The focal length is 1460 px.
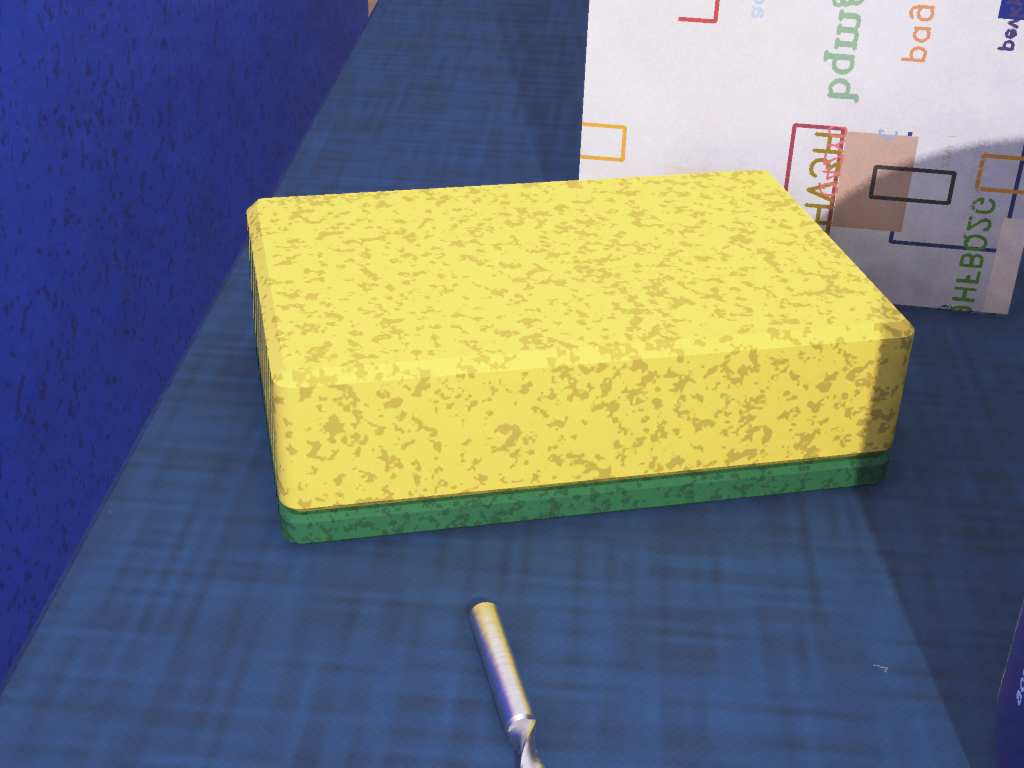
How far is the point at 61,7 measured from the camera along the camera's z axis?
58.6 cm

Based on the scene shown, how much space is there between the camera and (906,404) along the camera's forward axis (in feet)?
0.938

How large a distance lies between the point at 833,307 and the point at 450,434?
0.229ft

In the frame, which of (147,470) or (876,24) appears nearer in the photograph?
(147,470)

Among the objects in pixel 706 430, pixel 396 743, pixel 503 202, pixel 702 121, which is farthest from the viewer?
pixel 702 121

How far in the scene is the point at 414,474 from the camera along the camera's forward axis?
0.779 ft

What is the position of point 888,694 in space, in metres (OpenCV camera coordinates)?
(0.056, 0.046, 0.215)

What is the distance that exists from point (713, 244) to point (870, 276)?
6.4 centimetres

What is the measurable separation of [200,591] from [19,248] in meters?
0.368

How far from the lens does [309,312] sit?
241 mm

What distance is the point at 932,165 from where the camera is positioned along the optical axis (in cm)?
30.4

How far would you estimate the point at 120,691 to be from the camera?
8.28 inches

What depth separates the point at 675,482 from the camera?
0.251 meters

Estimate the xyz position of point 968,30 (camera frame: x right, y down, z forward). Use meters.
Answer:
(0.090, -0.070, 0.289)

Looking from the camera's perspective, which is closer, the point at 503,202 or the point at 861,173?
the point at 503,202

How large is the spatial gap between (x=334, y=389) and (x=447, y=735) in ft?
0.184

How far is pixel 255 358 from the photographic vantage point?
29.3 centimetres

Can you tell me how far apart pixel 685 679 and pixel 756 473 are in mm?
50

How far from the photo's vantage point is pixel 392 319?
24.0cm

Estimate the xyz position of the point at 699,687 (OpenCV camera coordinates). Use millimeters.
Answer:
(28, 45, 215)

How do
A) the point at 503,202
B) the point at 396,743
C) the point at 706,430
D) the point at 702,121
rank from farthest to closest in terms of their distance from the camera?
the point at 702,121 > the point at 503,202 > the point at 706,430 > the point at 396,743

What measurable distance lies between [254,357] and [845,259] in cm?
11.7
